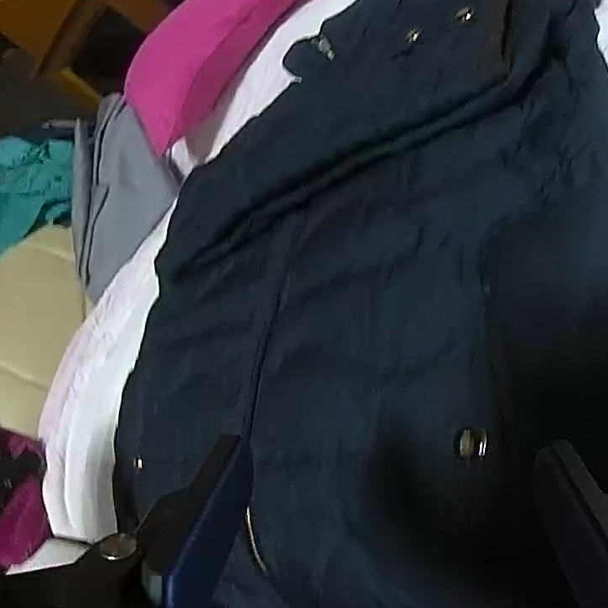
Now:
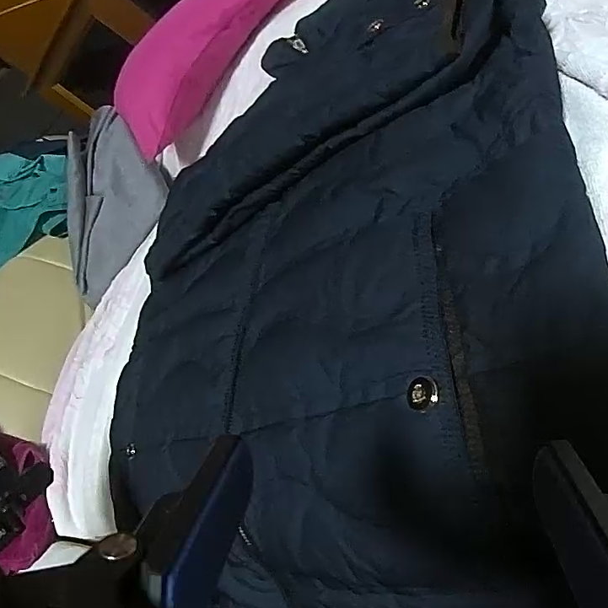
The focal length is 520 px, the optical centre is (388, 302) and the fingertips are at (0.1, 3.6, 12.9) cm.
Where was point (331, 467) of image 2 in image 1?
[360, 507]
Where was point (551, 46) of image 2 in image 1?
out of view
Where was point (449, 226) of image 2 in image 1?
[499, 267]
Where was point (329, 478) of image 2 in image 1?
[359, 519]
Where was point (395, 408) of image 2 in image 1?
[433, 450]
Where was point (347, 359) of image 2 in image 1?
[384, 398]
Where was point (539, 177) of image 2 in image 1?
[600, 226]
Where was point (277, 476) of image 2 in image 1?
[301, 510]
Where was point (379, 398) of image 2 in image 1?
[420, 442]
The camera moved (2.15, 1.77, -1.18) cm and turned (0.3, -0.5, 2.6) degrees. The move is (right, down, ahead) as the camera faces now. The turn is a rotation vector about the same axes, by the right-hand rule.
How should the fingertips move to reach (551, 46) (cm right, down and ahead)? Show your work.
Match in image 1: out of view, so can't triangulate
Estimated depth: about 23.9 cm
Right of the camera: about 8.5 cm
Down from the camera: about -13.4 cm
From the fingertips = (right, down, depth) - fingertips = (8.5, -13.4, 23.9) - (0.1, 3.6, 12.9) = (8.4, -17.0, 11.0) cm
Between the fingers? no
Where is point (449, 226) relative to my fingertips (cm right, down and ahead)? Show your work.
Match in image 1: (499, 267)
Lens distortion: small
With the camera's turn undone = (499, 267) rotated by (-0.3, 0.5, -2.6) degrees = (502, 265)
Parallax in x = 502 - 449 = 53 px
Pixels from centre = 502 - 388 = 114 px
Depth = (focal length * move right - pixels from centre * move ahead) / parallax = (520 * 2.15 - 114 * (-1.18)) / 53 = (1118 - (-134.52)) / 53 = 1252.52 / 53 = 23.6 cm
Right of the camera = (x - centre x) * depth / focal length = (449 - 388) * 23.6 / 520 = 2.8 cm
Down from the camera = (y - centre y) * depth / focal length = (226 - 302) * 23.6 / 520 = -3.4 cm
From the fingertips = (right, down, depth) - fingertips = (2.8, -3.4, 23.6) - (0.1, 3.6, 12.9) = (2.7, -7.0, 10.7) cm
Between the fingers? no
